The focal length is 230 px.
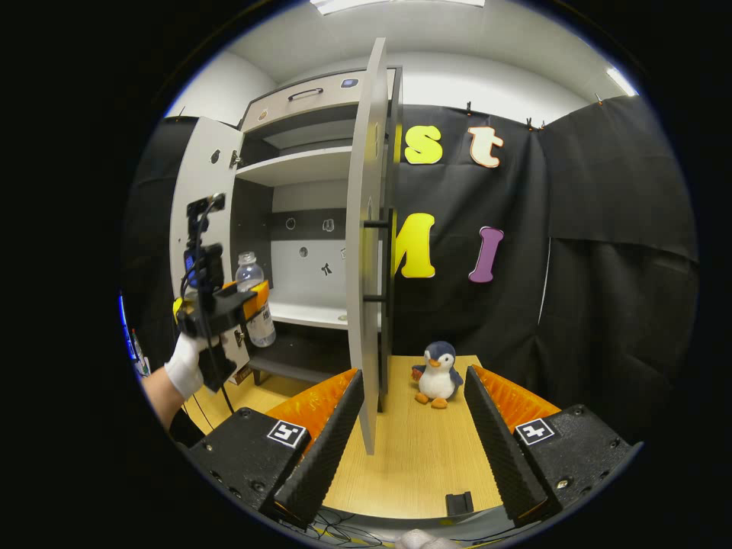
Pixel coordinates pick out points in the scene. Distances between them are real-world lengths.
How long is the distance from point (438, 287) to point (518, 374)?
868mm

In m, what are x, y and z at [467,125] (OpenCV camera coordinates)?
(0.461, -0.916, 0.851)

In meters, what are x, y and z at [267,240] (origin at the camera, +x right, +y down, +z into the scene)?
(-0.405, -0.160, 0.857)

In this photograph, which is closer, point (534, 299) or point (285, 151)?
point (285, 151)

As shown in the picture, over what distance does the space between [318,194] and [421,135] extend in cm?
62.5

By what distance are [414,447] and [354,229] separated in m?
0.577

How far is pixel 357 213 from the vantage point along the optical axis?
24.0cm

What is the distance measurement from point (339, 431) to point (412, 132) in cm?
122.9

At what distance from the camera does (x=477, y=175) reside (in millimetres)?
911

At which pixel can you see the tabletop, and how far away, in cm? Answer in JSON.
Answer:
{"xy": [415, 457], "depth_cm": 36.4}

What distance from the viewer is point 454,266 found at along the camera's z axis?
40.55 inches

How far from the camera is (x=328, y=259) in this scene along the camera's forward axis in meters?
0.841

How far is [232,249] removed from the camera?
2.172ft

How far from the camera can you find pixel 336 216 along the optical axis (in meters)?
0.801

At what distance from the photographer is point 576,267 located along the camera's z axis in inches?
26.83

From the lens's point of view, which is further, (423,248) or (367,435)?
(423,248)

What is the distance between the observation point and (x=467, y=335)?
109.6 cm

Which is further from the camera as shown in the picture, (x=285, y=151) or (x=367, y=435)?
(x=285, y=151)
